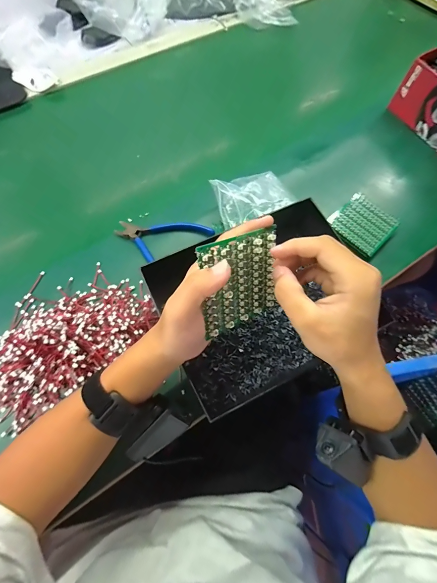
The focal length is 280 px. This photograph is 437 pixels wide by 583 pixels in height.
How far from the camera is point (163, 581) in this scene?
0.336 metres

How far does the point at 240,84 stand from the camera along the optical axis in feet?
2.675

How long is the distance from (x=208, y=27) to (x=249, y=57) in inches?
5.02

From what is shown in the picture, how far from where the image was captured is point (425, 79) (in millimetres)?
504

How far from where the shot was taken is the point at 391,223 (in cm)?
44.3

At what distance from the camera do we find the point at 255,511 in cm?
41.2

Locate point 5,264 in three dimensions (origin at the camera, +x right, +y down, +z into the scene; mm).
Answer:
(-533, -66, 707)

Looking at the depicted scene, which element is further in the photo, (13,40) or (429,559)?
(13,40)

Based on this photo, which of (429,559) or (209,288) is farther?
(429,559)

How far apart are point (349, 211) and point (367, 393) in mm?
318

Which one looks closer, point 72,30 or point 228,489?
point 228,489

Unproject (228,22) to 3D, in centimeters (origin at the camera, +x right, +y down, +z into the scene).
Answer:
(2.6, -68.3, 71.9)

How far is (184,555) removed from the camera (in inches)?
14.00

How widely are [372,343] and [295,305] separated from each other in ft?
0.223

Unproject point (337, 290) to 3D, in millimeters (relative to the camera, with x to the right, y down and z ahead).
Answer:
(90, -1, 214)

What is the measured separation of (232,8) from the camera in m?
0.730

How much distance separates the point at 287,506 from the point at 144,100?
0.901 meters

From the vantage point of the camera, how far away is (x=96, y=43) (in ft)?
2.151

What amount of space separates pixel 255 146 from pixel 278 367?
81.4 centimetres

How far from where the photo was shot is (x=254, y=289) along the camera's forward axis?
0.263 meters

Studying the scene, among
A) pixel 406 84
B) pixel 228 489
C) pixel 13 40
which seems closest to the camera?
pixel 228 489

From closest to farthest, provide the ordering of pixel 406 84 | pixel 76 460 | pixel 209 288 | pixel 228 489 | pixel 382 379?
pixel 209 288
pixel 382 379
pixel 76 460
pixel 228 489
pixel 406 84

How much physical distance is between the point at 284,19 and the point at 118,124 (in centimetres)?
48.9
